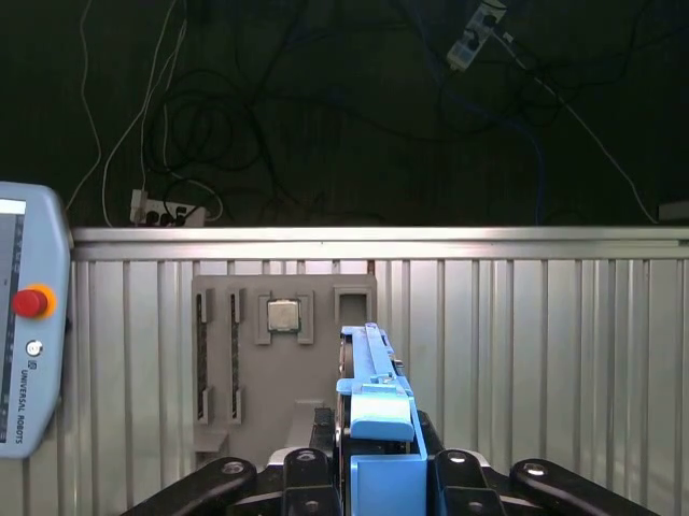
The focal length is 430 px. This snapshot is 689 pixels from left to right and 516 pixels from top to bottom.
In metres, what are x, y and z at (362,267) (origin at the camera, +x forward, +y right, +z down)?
(0.486, 0.020, 0.004)

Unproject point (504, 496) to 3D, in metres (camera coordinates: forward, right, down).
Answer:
(0.106, 0.040, 0.058)

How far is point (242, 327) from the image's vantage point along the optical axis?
1.557ft

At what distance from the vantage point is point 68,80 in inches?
51.78

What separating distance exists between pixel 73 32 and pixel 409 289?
144.7 centimetres

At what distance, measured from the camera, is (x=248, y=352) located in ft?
1.562

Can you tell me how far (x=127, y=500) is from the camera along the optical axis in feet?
1.604

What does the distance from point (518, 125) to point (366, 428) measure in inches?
55.62

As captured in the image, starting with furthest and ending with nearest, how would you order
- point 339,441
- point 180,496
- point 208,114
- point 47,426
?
1. point 208,114
2. point 47,426
3. point 339,441
4. point 180,496

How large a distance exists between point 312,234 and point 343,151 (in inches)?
35.33

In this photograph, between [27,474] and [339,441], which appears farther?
[27,474]

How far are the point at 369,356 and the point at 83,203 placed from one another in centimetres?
141.6

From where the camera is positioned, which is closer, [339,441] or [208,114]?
[339,441]

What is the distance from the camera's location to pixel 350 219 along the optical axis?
132.7 cm

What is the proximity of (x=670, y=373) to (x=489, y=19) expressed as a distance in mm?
1209

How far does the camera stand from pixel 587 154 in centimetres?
134.1

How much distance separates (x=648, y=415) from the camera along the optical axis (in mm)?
494

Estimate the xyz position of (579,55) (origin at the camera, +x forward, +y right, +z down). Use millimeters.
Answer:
(1325, 740, -658)

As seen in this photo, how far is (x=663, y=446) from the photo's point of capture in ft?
1.624

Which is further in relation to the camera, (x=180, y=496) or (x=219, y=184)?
(x=219, y=184)

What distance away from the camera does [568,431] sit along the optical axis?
1.616ft

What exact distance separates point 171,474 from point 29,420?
16.1 centimetres

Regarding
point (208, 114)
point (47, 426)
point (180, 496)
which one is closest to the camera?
point (180, 496)
